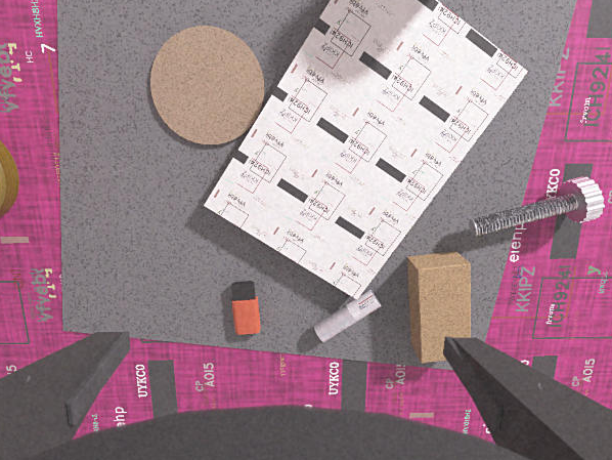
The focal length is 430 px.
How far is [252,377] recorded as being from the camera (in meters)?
0.43

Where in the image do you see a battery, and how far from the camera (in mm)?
(347, 316), 398 mm

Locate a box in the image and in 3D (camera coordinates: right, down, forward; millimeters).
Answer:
(438, 301), at (117, 63, 379)

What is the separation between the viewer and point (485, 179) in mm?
386

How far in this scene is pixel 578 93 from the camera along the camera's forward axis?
37.0 centimetres

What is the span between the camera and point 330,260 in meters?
0.38

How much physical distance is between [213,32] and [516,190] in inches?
11.68

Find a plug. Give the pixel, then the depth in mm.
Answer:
(245, 307), 398 mm

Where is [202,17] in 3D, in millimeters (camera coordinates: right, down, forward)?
(-84, -171, 341)

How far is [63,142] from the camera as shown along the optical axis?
1.189ft

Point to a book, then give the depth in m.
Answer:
(364, 130), 0.351 m

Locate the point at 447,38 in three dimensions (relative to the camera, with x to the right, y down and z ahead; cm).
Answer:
(11.1, -15.0, 33.5)

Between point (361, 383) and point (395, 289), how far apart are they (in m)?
0.11

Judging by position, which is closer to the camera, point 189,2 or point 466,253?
point 189,2

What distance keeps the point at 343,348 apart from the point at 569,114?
297mm

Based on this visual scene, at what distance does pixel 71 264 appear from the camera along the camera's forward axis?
392 millimetres

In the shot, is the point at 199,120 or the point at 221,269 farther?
the point at 221,269

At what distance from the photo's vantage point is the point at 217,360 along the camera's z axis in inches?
16.78

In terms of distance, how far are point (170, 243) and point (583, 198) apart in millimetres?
360

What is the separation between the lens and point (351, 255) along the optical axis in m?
0.38

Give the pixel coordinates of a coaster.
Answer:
(207, 85)

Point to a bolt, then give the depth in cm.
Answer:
(570,201), 36.8 cm

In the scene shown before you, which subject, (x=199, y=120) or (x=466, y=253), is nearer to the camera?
(x=199, y=120)
